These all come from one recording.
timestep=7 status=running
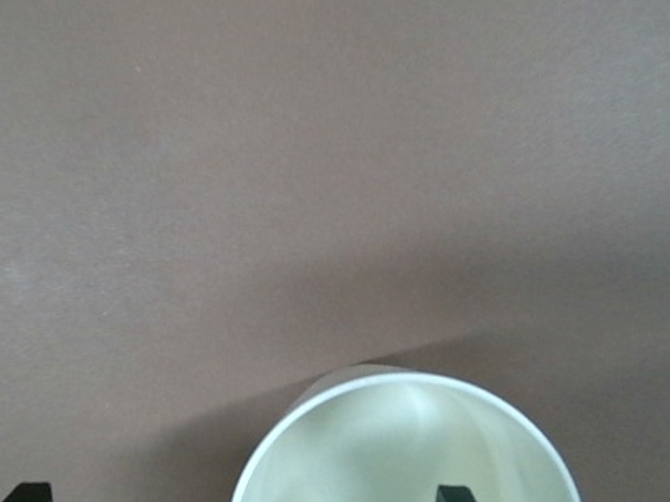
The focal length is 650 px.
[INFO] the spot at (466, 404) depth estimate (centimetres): 20.0
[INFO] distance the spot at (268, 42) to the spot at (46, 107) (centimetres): 7.9
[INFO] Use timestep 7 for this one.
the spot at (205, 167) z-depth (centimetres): 21.8
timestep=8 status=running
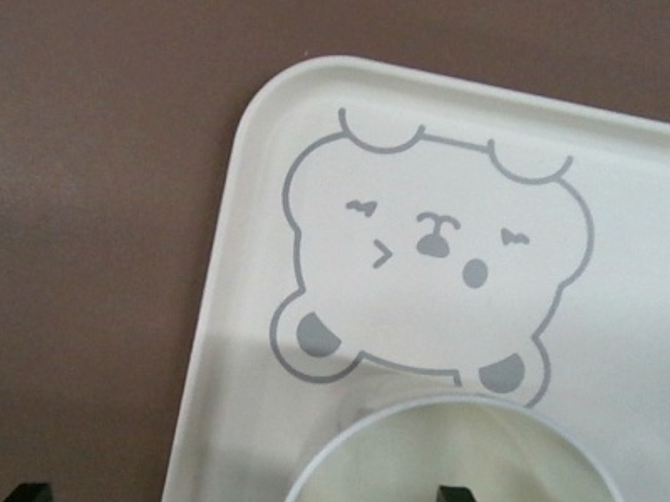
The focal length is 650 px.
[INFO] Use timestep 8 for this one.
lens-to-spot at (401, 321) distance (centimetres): 21.6
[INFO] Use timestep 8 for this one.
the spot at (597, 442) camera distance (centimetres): 22.1
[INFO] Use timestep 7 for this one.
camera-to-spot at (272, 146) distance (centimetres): 22.0
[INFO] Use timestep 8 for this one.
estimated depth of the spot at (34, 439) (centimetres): 20.9
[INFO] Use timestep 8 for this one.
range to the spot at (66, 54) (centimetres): 21.3
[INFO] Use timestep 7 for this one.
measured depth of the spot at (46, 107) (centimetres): 21.6
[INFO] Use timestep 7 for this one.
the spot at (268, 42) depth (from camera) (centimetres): 22.1
